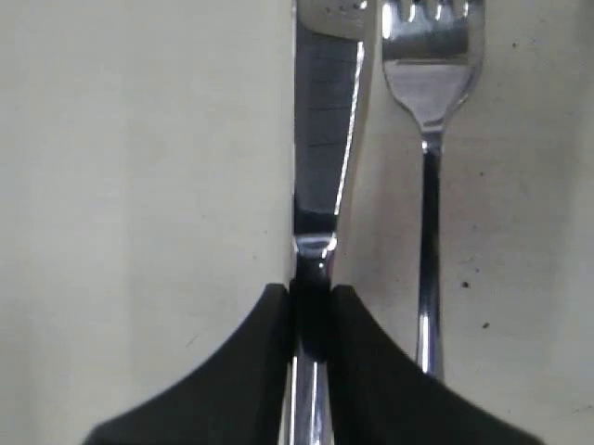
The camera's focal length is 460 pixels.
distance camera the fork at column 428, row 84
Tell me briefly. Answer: Somewhere near 12.1 cm.
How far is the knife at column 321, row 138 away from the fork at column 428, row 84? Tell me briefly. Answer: About 4.0 cm.
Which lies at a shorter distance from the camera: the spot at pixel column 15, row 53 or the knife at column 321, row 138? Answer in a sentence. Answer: The closer one is the knife at column 321, row 138.
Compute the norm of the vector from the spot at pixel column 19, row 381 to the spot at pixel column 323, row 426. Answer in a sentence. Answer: I'd say 11.8 cm.
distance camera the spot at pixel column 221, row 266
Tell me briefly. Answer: Roughly 14.2 cm.
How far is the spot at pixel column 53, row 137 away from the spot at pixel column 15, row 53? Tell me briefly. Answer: Around 2.9 cm.
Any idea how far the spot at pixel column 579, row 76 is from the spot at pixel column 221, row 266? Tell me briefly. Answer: Close to 11.0 cm.
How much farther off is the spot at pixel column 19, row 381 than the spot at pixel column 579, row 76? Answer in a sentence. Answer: Depth difference is 4.8 cm.
